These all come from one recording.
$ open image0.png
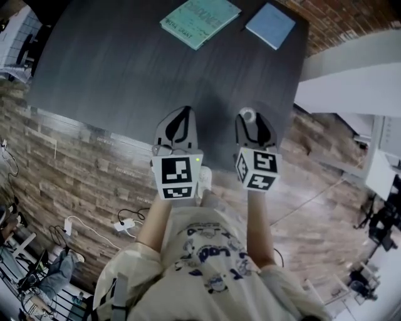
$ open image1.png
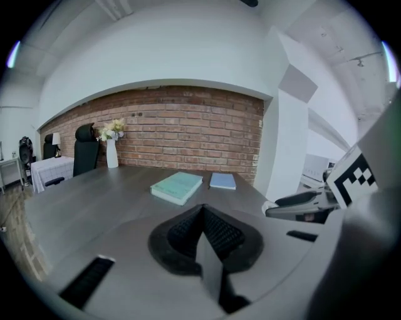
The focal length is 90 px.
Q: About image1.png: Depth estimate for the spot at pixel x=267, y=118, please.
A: 0.671 m
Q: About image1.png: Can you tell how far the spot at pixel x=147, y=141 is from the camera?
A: 0.712 m
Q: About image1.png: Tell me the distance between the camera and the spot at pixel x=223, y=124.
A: 0.719 m
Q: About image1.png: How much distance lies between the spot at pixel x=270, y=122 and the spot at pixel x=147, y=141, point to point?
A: 1.020 m
